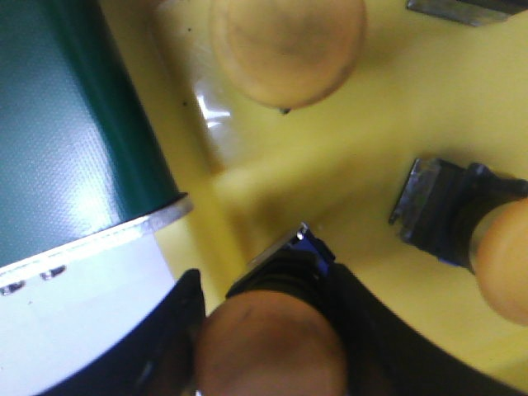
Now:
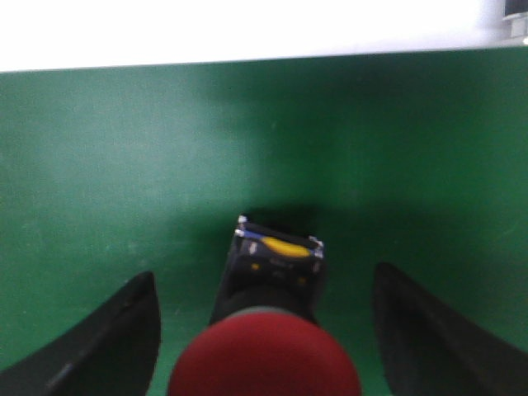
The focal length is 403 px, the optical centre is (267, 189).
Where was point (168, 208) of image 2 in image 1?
out of view
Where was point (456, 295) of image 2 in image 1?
out of view
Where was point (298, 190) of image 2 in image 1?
out of view
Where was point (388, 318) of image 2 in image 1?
on the gripper
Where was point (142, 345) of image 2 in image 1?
on the gripper
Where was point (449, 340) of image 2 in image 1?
on the gripper
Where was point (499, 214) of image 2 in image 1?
out of view
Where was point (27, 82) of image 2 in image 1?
out of view
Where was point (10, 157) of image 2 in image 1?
out of view
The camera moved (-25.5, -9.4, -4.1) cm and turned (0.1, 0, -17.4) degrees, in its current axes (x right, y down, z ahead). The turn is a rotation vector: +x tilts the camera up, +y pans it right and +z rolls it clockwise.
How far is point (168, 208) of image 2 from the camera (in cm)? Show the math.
Match in image 1: out of view, so can't triangulate
Depth by eye ≈ 14.4 cm
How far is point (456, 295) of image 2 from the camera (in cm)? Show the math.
Match in image 1: out of view, so can't triangulate
Depth by eye ≈ 14.9 cm
